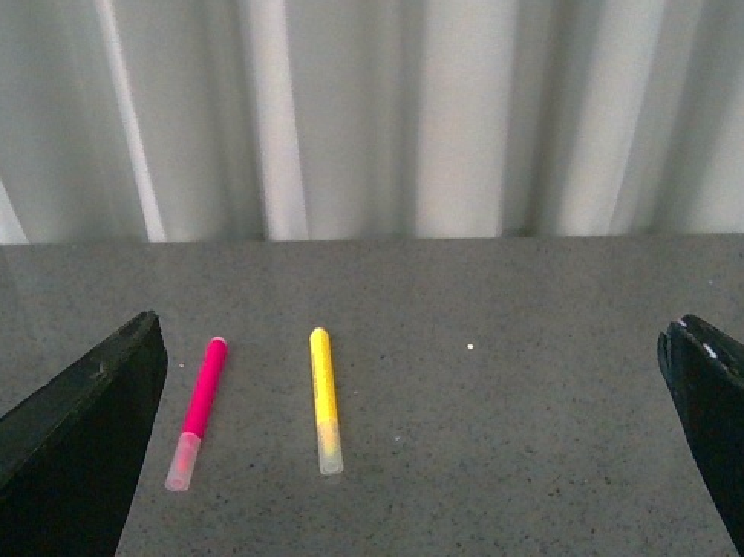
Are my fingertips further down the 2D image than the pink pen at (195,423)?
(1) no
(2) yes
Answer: 1
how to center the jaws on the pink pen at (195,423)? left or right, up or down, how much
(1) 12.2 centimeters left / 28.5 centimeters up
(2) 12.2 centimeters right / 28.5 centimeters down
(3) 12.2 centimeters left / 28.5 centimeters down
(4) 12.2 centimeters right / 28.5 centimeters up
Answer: 3
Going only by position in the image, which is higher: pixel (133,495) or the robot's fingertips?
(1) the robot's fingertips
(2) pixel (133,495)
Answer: 1
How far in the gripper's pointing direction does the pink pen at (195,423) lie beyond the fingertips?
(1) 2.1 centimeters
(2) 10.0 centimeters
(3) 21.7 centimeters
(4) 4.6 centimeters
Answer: 3
